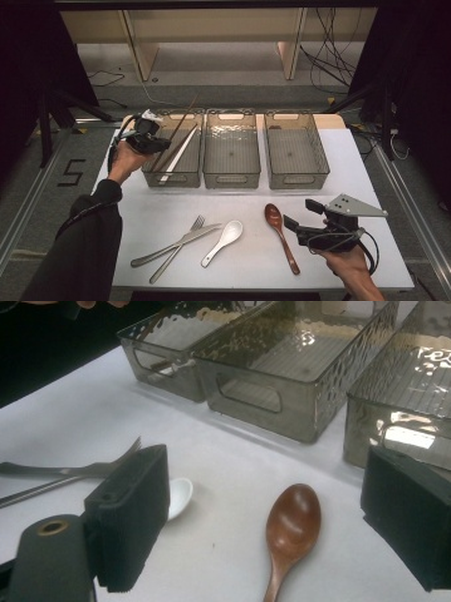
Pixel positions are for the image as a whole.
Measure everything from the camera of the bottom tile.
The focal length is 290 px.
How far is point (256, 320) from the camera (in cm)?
41.6
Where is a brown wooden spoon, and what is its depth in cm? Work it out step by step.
Position in the image: (292, 527)
Edges: (267, 542), (315, 543)
Size in pixels = sqrt((315 - 267)^2 + (543 - 542)^2) = 48 px
Actual size: about 3.6 cm
Distance = focal length * actual size / size in pixels = 290 * 3.6 / 48 = 21.8 cm
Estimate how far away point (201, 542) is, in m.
0.24
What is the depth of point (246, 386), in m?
0.33
